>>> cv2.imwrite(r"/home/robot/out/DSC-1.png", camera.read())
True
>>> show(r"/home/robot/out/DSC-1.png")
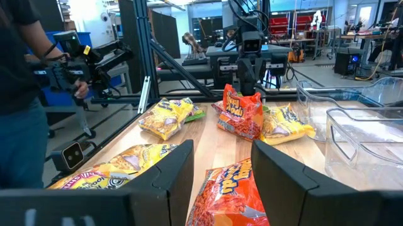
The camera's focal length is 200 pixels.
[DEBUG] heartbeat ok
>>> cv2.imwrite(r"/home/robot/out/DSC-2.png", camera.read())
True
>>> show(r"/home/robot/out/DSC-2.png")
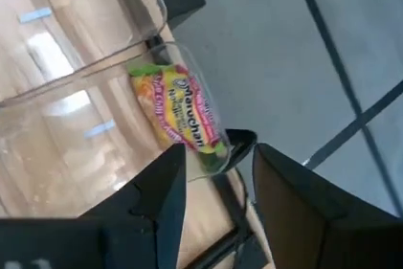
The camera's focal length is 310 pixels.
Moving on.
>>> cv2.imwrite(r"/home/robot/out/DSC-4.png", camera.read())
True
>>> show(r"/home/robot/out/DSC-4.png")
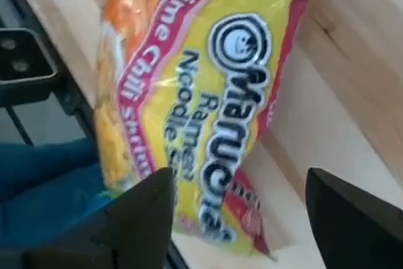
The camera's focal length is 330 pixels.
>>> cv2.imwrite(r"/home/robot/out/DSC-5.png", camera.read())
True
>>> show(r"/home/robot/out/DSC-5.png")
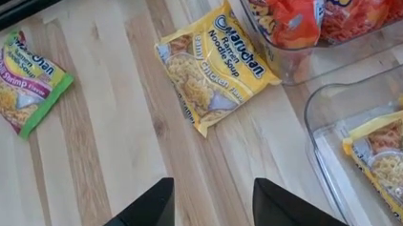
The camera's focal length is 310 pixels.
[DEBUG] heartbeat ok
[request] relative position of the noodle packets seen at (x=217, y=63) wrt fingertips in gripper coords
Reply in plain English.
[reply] 0.029 m to the right, 0.011 m up and 0.286 m forward in the gripper frame.
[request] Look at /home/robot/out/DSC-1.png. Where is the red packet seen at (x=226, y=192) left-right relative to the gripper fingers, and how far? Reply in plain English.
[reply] Probably 0.017 m to the right.
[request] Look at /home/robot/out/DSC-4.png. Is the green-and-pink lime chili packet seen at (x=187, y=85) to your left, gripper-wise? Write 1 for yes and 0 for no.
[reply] 1
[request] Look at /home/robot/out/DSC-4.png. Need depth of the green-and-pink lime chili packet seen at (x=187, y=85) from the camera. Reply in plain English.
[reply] It's roughly 0.125 m from the lens.
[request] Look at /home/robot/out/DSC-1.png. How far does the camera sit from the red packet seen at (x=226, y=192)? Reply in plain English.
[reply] Depth: 0.248 m.
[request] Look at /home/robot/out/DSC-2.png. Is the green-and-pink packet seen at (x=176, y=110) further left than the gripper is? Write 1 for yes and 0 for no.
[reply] 1
